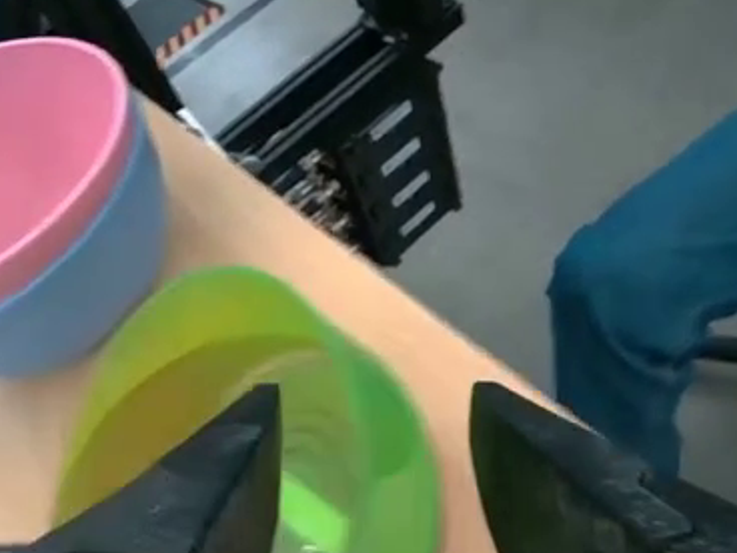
Does the photo show a blue bowl? (Y/N) Y.
Please tell me the depth of point (x=669, y=483) as seen from the camera. 0.07m.
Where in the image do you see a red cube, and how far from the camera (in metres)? Not visible.
